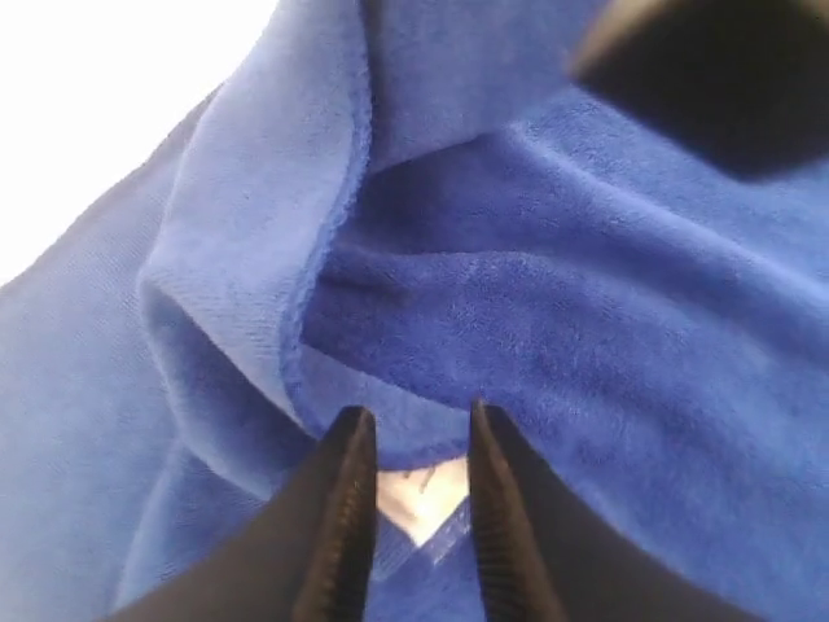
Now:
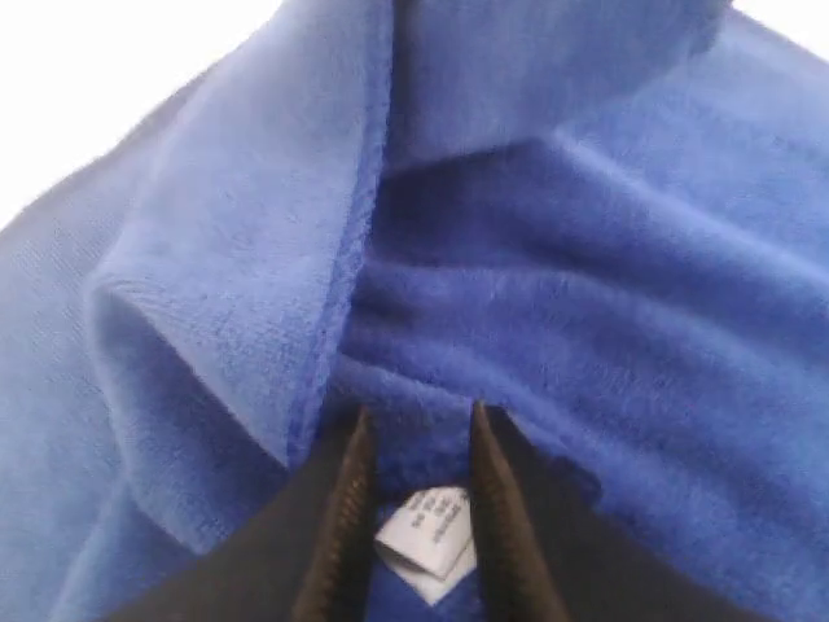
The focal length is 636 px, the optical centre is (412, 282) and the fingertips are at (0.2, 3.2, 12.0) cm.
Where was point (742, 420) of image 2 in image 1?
[668, 367]
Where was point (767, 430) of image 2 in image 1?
[687, 375]
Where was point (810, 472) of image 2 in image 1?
[719, 406]
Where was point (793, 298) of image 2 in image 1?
[708, 266]
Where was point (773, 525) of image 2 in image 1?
[691, 449]
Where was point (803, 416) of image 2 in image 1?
[717, 363]
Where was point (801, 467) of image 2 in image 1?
[712, 403]
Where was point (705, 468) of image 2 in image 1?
[637, 407]
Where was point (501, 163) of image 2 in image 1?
[471, 162]
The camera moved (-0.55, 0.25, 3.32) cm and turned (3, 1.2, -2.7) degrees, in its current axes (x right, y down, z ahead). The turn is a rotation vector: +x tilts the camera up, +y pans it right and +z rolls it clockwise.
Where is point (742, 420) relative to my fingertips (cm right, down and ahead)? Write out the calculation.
Match in image 1: (668, 367)
Lens distortion: small
With the camera's turn undone = (668, 367) rotated by (-3, -1.2, 2.7) degrees = (650, 412)
Disparity in x = 650 - 742 = -92 px
Pixels from centre = 650 - 412 = 238 px
Depth = (focal length × move right - pixels from centre × move ahead) / disparity = (636 × (-0.55) - 238 × 3.32) / (-92) = (-349.8 - 790.16) / (-92) = -1139.96 / (-92) = 12.4 cm
Right of the camera = (x - centre x) × depth / focal length = (742 - 412) × 12.4 / 636 = 6.4 cm
Down from the camera = (y - centre y) × depth / focal length = (420 - 282) × 12.4 / 636 = 2.7 cm
From the fingertips = (right, down, depth) - fingertips = (6.4, 2.7, 12.4) - (0.2, 3.2, 12.0) = (6.2, -0.5, 0.4) cm
Between the fingers? no
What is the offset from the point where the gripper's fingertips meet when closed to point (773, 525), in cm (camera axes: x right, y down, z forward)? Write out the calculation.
Match in image 1: (691, 449)
Lens distortion: small
With the camera's turn undone = (691, 449) rotated by (-3, -1.2, 2.7) degrees = (671, 496)
Disparity in x = 671 - 773 = -102 px
Pixels from centre = 671 - 412 = 259 px
Depth = (focal length × move right - pixels from centre × move ahead) / disparity = (636 × (-0.55) - 259 × 3.32) / (-102) = (-349.8 - 859.88) / (-102) = -1209.68 / (-102) = 11.9 cm
Right of the camera = (x - centre x) × depth / focal length = (773 - 412) × 11.9 / 636 = 6.8 cm
Down from the camera = (y - centre y) × depth / focal length = (525 - 282) × 11.9 / 636 = 4.5 cm
From the fingertips = (right, down, depth) - fingertips = (6.8, 4.5, 11.9) - (0.2, 3.2, 12.0) = (6.6, 1.3, -0.1) cm
Between the fingers? no
